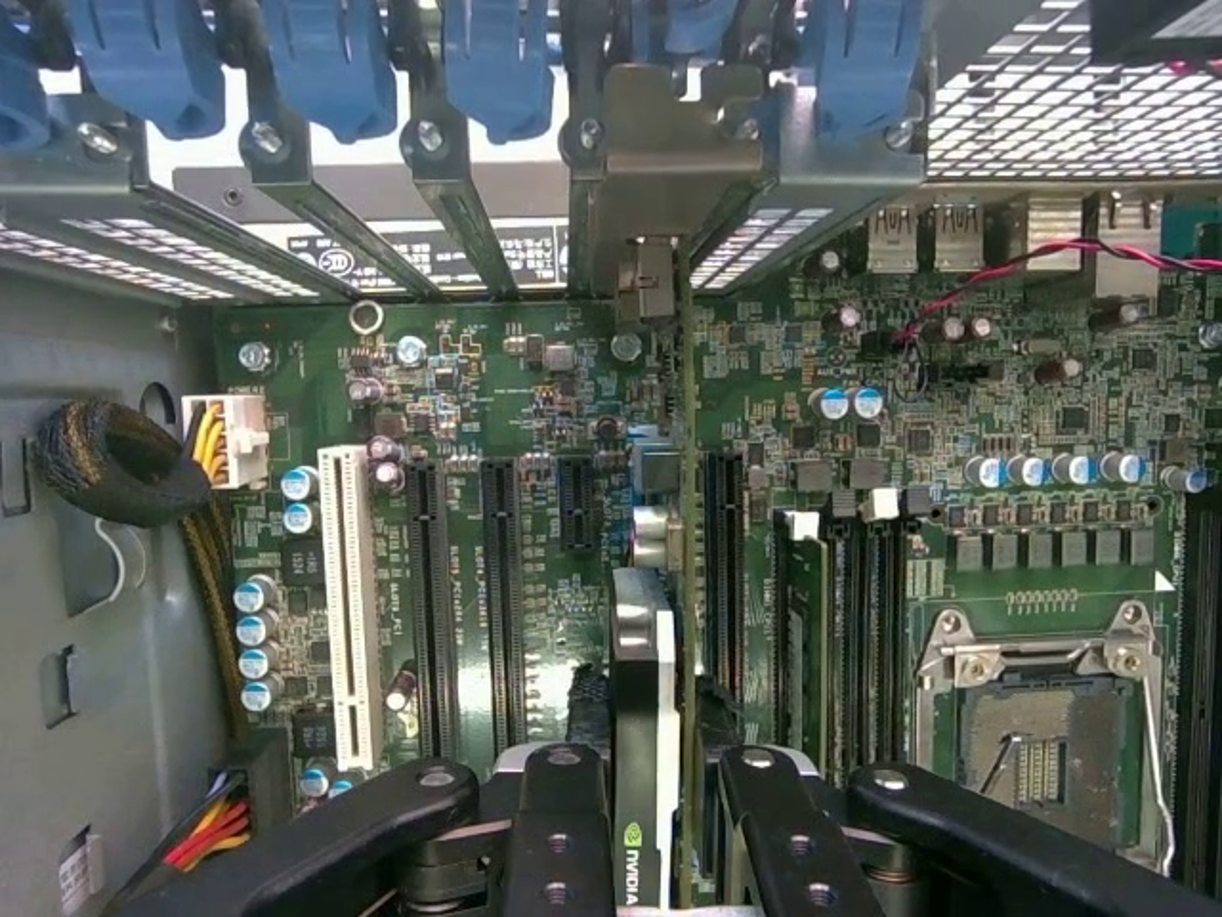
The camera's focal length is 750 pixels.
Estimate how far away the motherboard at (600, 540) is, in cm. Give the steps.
Physical size ≈ 27.4 cm
Opposite edges: (233, 521), (1180, 570)
Size in pixels = √((1180 - 233)² + (570 - 521)²) = 948 px
Distance from the camera = focal length · physical size / size in pixels = 750 · 27.4 / 948 = 21.7 cm
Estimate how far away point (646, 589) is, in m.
0.146
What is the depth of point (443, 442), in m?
0.206
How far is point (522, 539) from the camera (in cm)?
20.9
